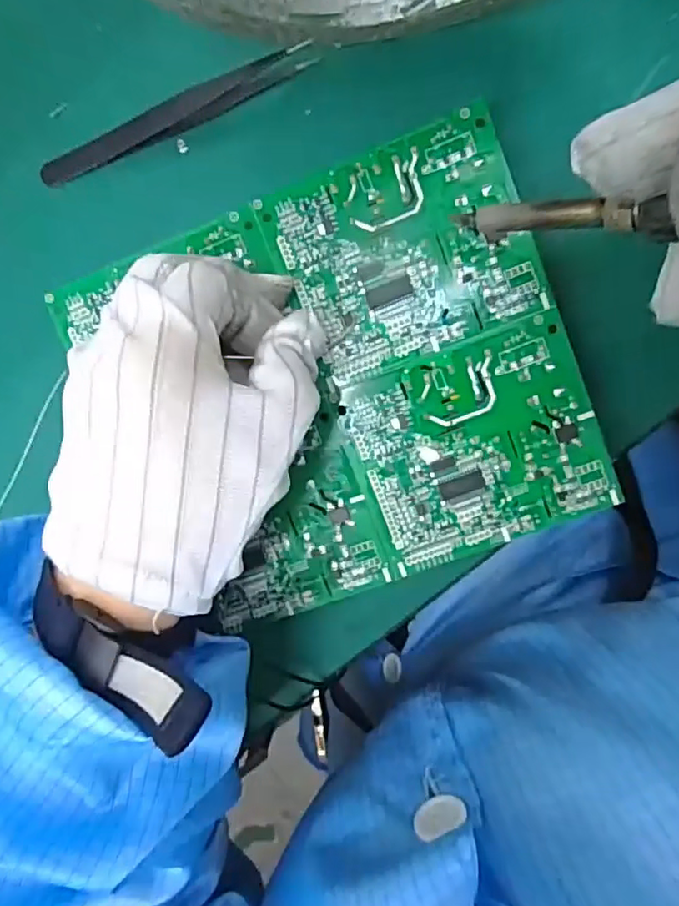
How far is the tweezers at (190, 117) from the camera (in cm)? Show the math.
Edge pixels: (43, 183), (314, 47)
Real size across the line of sight ≈ 13.2 cm
Size in the image = √((314 − 43)² + (183 − 47)²) = 303 px
Focal length ≈ 590 px
Depth = focal length × real size / size in the image = 590 × 13.2 / 303 = 25.7 cm
